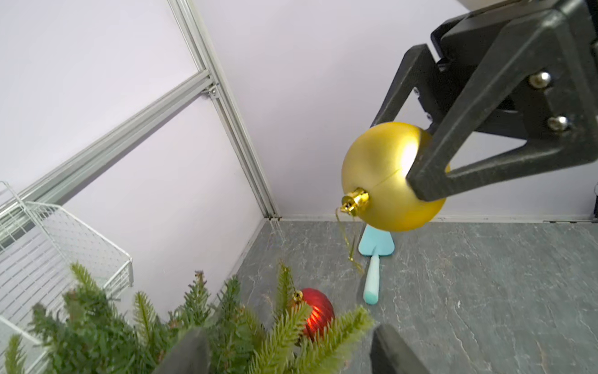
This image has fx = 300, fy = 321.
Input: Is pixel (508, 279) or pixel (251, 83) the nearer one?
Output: pixel (508, 279)
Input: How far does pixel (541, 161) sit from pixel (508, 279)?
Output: 50.6 centimeters
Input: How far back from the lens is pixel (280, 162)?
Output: 80.6 centimeters
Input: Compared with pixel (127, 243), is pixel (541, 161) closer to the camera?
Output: yes
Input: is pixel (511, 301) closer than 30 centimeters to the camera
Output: no
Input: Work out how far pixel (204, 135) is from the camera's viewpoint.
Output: 70.6 centimeters
